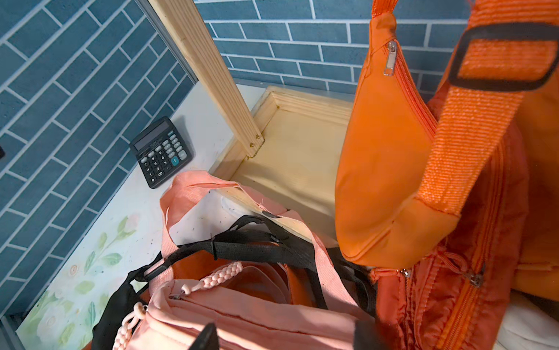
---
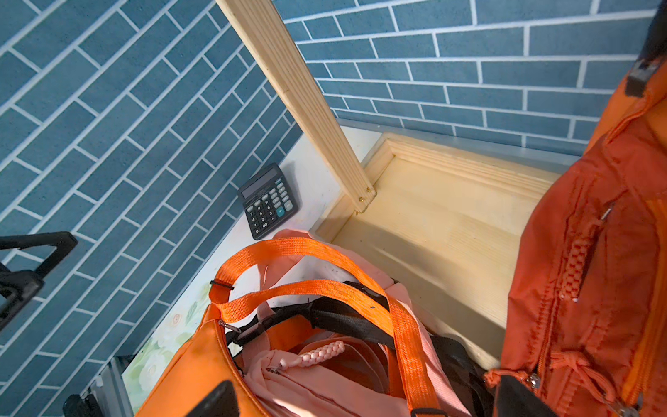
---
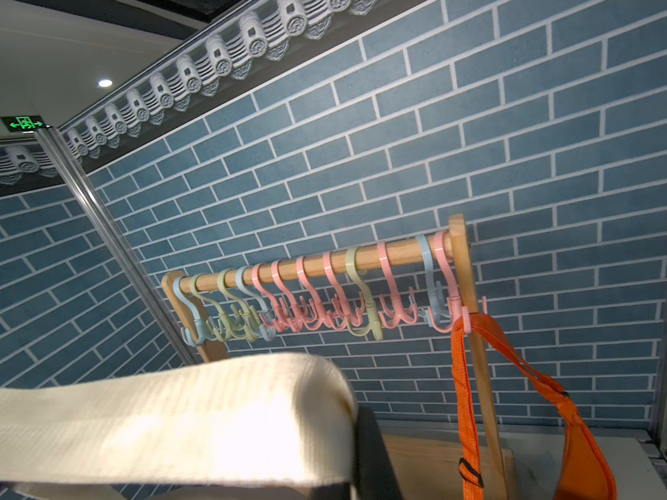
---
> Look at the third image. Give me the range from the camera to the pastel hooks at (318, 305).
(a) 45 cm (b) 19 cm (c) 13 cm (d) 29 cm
(a) 45 cm
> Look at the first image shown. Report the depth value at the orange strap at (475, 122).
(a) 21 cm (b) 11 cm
(b) 11 cm
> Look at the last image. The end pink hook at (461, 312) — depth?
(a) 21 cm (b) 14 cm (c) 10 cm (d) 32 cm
(d) 32 cm
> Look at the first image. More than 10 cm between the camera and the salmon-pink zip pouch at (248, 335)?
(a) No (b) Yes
(b) Yes
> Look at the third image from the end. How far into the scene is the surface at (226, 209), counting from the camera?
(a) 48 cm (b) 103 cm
(a) 48 cm
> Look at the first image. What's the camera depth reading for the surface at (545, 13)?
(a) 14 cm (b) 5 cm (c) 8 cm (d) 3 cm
(c) 8 cm
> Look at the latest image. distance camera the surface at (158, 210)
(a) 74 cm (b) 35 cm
(a) 74 cm
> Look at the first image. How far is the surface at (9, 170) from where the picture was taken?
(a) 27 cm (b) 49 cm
(b) 49 cm
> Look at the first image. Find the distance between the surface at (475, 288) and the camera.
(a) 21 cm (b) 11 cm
(a) 21 cm
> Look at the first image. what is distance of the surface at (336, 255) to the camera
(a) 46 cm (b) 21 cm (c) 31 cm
(c) 31 cm
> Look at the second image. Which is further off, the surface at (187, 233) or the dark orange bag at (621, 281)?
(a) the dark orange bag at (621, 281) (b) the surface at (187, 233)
(b) the surface at (187, 233)
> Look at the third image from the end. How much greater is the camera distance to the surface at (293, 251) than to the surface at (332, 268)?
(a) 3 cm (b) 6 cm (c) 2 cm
(b) 6 cm
